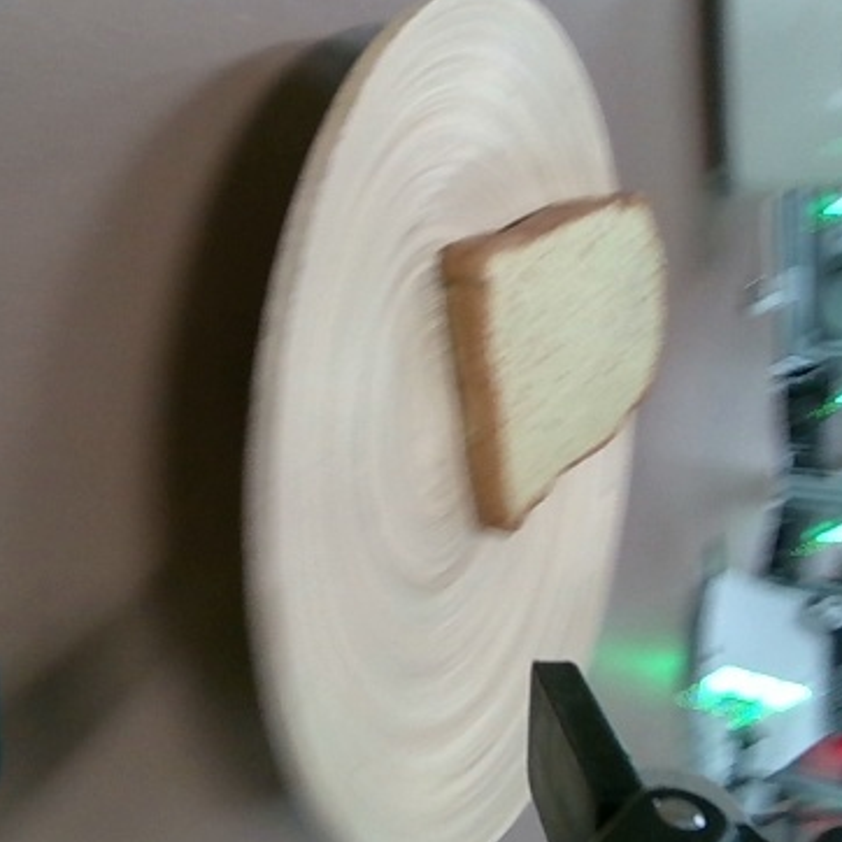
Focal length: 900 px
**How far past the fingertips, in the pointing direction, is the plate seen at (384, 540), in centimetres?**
11.4 centimetres.

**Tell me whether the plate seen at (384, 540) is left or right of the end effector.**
Right.

